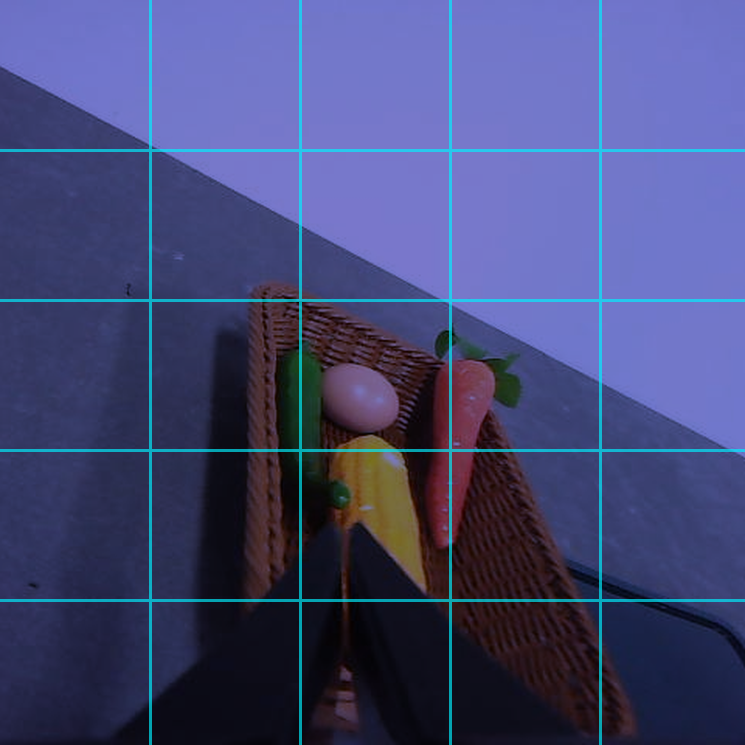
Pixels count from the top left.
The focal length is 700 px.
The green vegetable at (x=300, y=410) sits 0.298m from the gripper's fingertips.
